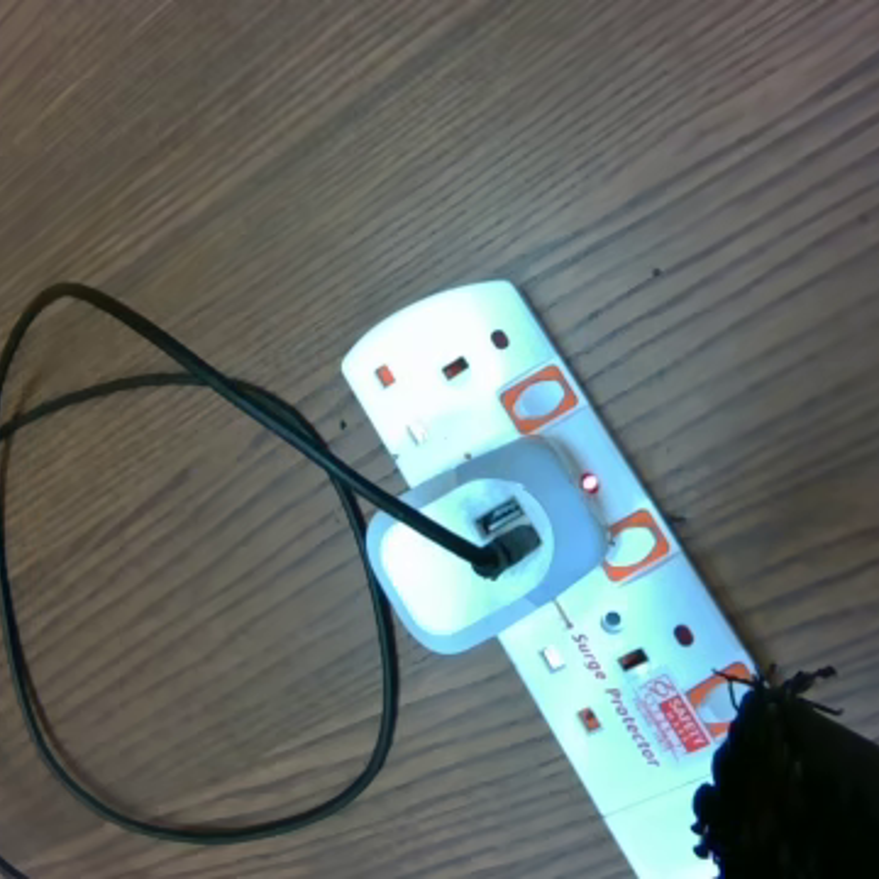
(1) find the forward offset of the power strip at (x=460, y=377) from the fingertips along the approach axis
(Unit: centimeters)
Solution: around 17.6 cm
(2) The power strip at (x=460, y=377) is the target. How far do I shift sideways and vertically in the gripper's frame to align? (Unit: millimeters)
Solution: right: 36 mm, down: 20 mm
